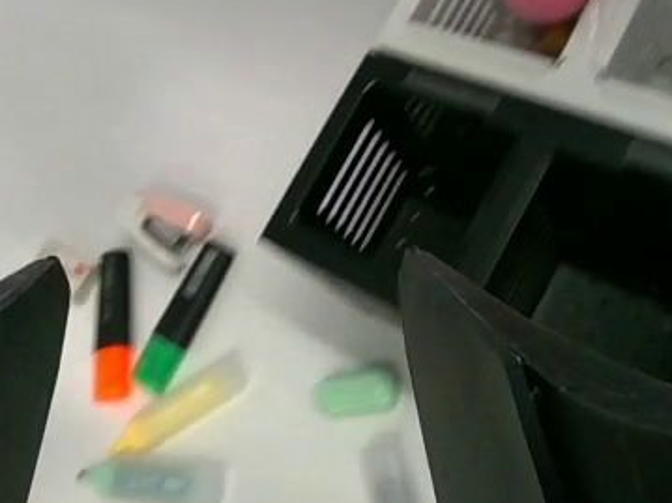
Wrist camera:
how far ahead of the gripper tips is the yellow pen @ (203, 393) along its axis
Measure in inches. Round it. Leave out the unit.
4
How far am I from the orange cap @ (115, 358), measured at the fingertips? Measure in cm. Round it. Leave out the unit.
37
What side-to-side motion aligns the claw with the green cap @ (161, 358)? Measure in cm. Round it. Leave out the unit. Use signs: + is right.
-6
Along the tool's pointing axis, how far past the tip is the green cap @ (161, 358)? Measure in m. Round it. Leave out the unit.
0.14
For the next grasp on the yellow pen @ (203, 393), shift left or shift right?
left
